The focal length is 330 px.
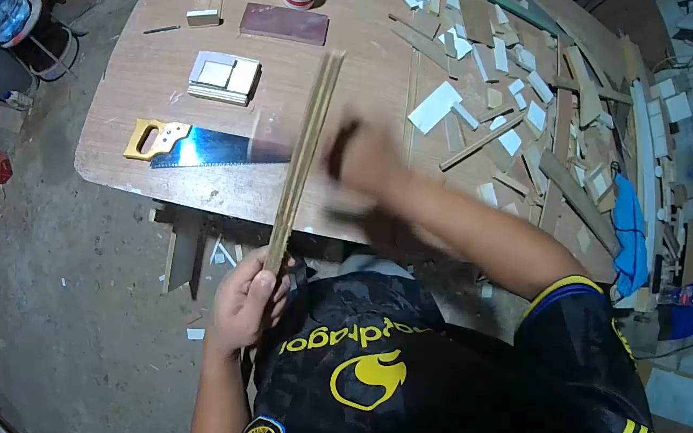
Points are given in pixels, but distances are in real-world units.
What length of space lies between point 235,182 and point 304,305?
329 millimetres

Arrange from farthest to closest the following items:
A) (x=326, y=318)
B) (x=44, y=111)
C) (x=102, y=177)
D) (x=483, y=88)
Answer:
(x=44, y=111), (x=483, y=88), (x=102, y=177), (x=326, y=318)

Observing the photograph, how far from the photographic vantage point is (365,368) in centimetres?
31.5

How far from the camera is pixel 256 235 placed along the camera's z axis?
1.356 meters

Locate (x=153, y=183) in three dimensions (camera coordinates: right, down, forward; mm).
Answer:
(-423, -68, 637)

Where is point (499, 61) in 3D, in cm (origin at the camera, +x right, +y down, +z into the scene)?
(47.4, -45.0, 83.8)

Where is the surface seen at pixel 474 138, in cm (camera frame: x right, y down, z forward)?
(34.2, -19.9, 81.0)

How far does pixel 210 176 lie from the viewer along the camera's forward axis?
0.669 metres

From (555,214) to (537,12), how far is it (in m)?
0.751

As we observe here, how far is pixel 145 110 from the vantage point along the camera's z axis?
644 mm

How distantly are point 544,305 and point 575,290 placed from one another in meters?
0.039

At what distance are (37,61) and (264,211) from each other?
1.808 metres

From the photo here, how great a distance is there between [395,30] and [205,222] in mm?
1071

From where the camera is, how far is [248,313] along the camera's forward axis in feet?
0.997

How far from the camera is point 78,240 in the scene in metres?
1.231

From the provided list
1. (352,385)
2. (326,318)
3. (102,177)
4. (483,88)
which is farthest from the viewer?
(483,88)

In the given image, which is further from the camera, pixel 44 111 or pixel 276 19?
pixel 44 111

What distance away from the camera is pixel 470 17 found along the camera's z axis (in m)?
0.832

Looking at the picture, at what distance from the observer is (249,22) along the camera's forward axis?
27.34 inches

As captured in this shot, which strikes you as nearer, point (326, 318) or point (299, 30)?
point (326, 318)

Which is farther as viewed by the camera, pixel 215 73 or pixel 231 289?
pixel 215 73

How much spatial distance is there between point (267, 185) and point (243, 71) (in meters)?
0.263

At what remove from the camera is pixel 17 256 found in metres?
1.124
